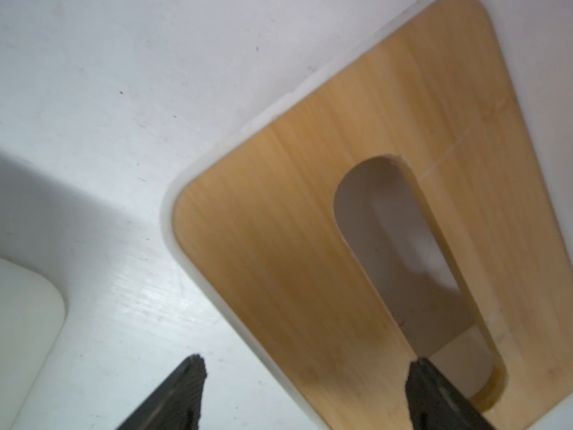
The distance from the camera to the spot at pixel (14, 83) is 4.6 in.
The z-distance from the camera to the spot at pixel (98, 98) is 4.8 in.
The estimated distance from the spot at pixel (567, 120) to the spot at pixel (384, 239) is 5.2 in.
